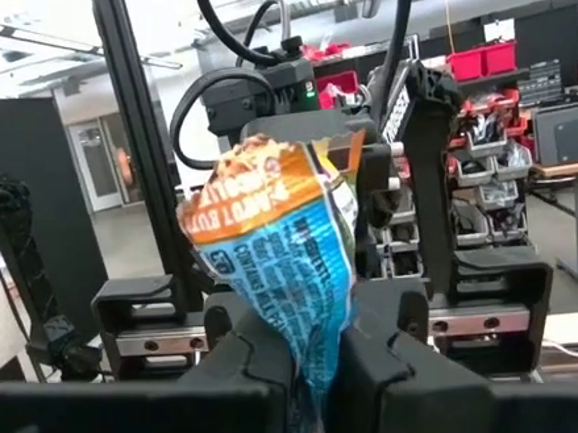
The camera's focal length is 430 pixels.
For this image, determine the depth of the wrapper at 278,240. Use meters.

about 0.072 m

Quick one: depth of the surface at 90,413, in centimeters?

about 3.4 cm

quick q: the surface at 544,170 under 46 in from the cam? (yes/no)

no

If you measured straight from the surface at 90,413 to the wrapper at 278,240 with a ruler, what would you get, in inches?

about 1.7 in

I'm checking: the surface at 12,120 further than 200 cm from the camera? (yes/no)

yes

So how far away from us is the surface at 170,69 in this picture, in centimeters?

about 510.7 cm

